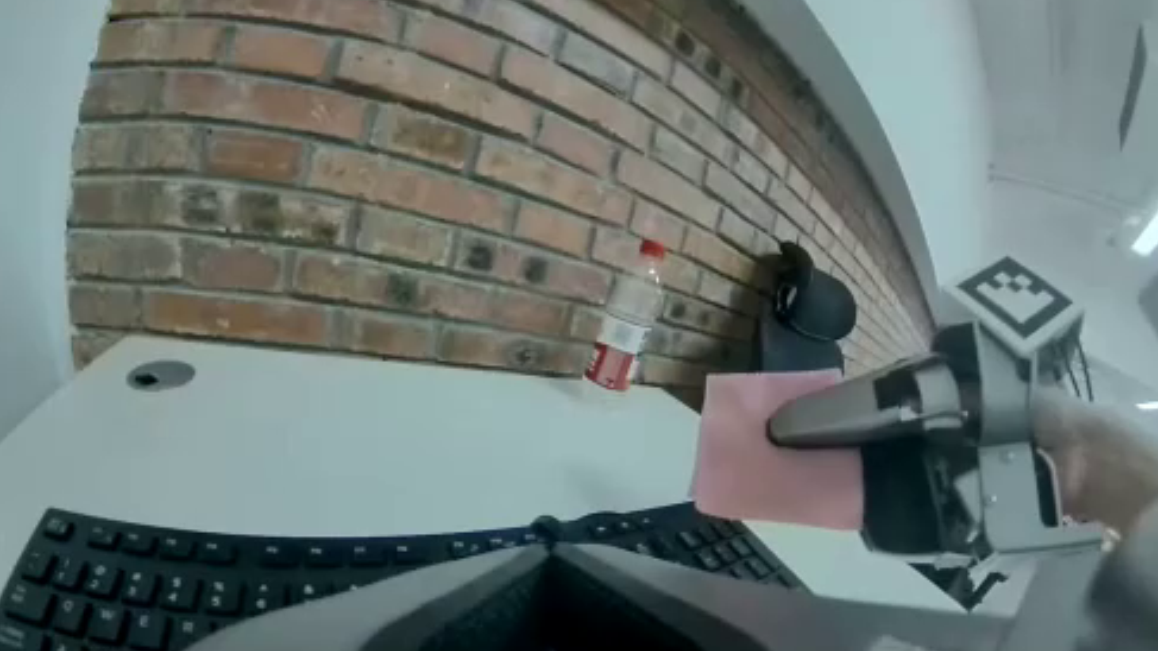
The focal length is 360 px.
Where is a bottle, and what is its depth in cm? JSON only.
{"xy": [633, 310], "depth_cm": 42.8}
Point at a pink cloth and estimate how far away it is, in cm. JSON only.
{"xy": [745, 478], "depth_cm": 19.0}
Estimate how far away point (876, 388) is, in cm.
14.7
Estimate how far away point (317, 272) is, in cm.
35.9
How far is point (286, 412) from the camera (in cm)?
27.4
